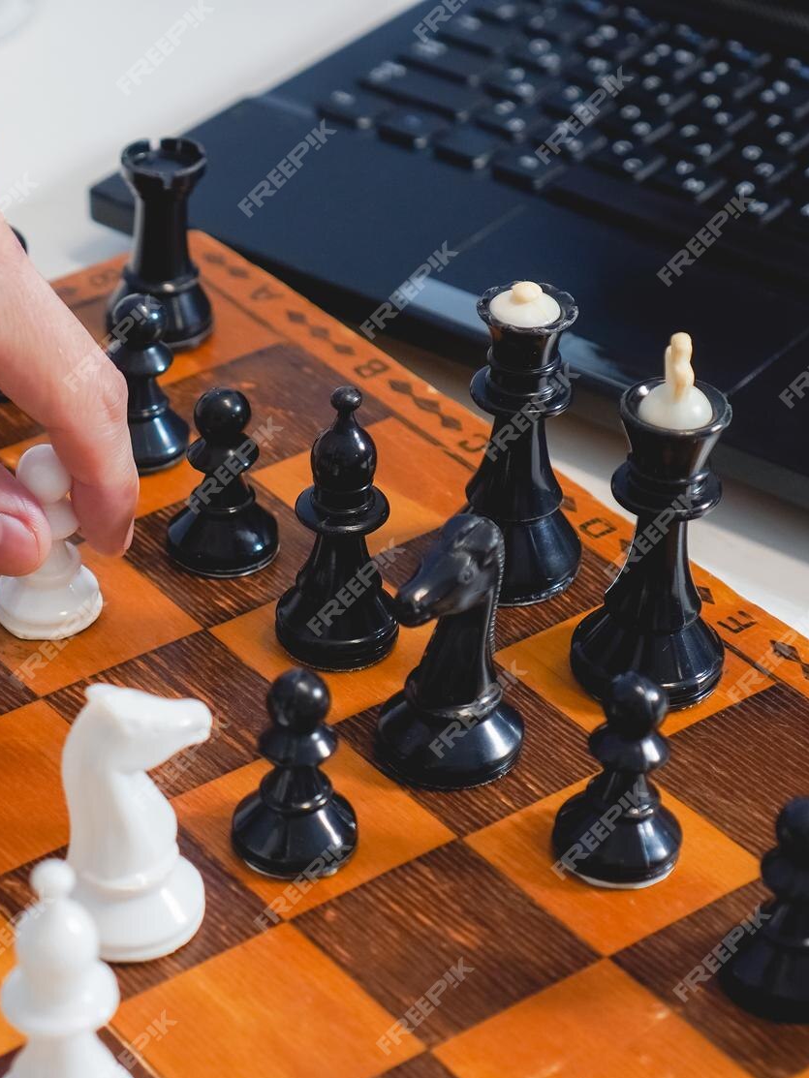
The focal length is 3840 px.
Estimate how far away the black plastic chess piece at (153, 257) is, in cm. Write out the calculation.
Opposite edges: (191, 140), (172, 351)
Real size: about 5.4 cm
Size in the image = sqrt((191 - 172)^2 + (351 - 140)^2) = 212 px
Depth = focal length * real size / size in the image = 3840 * 5.4 / 212 = 97.8 cm
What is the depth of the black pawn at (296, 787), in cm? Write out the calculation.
Opposite edges: (316, 674), (259, 873)
Real size: about 4.4 cm
Size in the image = sqrt((316 - 259)^2 + (873 - 674)^2) = 207 px
Depth = focal length * real size / size in the image = 3840 * 4.4 / 207 = 81.6 cm
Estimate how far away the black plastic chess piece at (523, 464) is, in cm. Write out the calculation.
Opposite edges: (519, 282), (525, 606)
Real size: about 7.5 cm
Size in the image = sqrt((525 - 519)^2 + (606 - 282)^2) = 324 px
Depth = focal length * real size / size in the image = 3840 * 7.5 / 324 = 88.9 cm
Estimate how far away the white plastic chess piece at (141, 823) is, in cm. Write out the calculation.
Opposite edges: (137, 689), (127, 963)
Real size: about 5.6 cm
Size in the image = sqrt((137 - 127)^2 + (963 - 689)^2) = 274 px
Depth = focal length * real size / size in the image = 3840 * 5.6 / 274 = 78.5 cm
